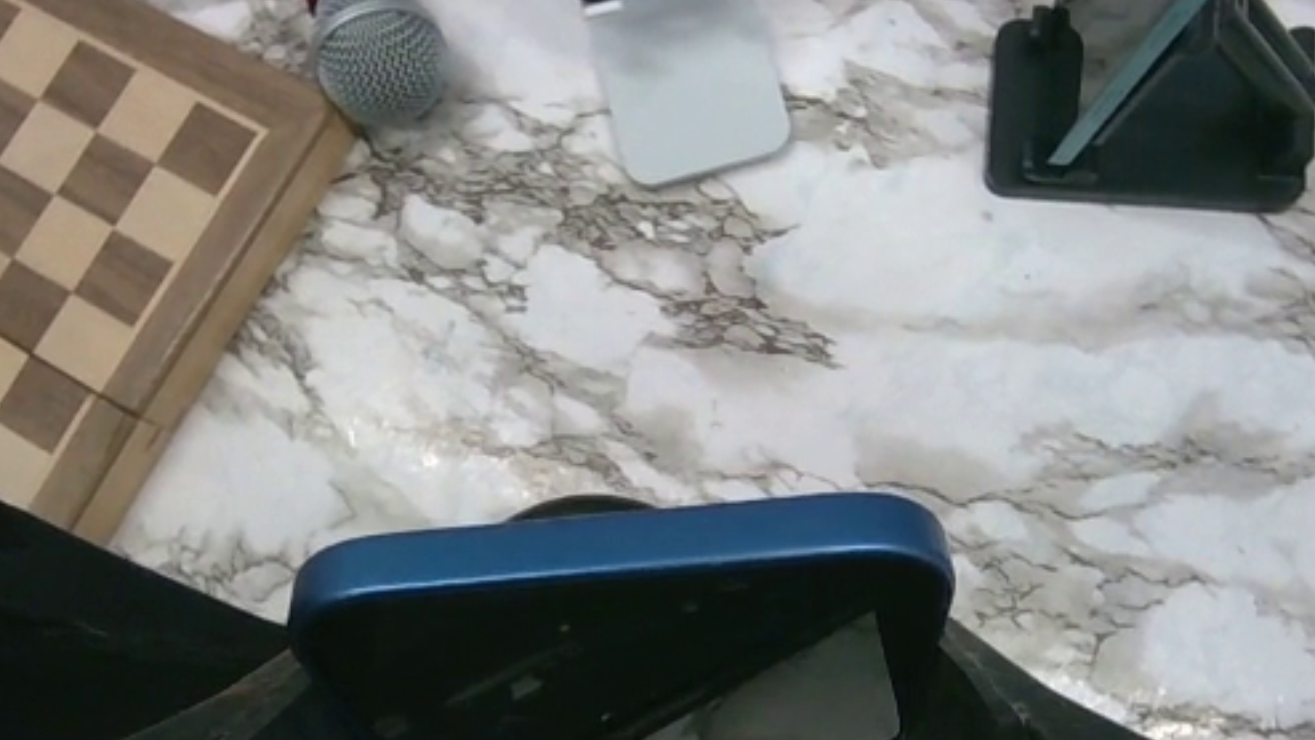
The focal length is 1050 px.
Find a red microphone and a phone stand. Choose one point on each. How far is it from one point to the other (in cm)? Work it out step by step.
Red microphone: pixel (379, 51), depth ≈ 38.5 cm
Phone stand: pixel (682, 51), depth ≈ 41.3 cm
Gap across the image ≈ 11.3 cm
Depth gap = 41.3 - 38.5 = 2.8 cm
Total distance = √(gap across the image² + depth gap²) = √(11.3² + 2.8²) = 11.6 cm
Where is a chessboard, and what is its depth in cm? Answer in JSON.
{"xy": [73, 185], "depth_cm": 41.0}
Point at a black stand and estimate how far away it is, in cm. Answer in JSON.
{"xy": [1215, 131], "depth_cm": 38.2}
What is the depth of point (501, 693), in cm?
12.3
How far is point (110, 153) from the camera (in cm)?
41.1
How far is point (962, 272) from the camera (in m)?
0.395
